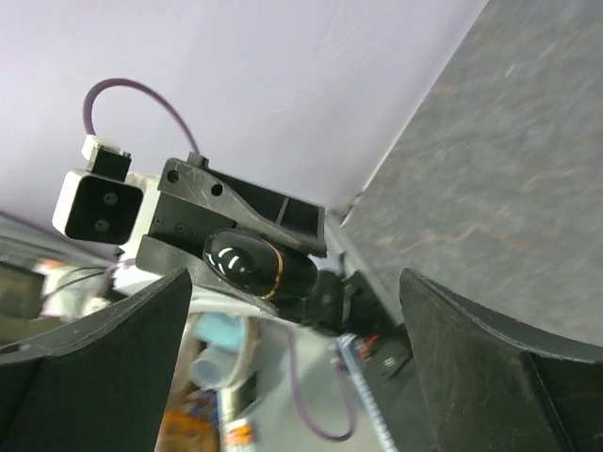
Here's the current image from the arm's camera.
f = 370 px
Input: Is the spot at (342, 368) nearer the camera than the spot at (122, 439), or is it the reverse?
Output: spot at (122, 439)
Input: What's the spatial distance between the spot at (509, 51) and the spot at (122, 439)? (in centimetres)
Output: 66.0
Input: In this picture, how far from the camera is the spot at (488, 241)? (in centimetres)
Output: 47.0
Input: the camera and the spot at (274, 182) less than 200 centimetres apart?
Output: yep
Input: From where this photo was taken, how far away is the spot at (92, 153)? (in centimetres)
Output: 23.4
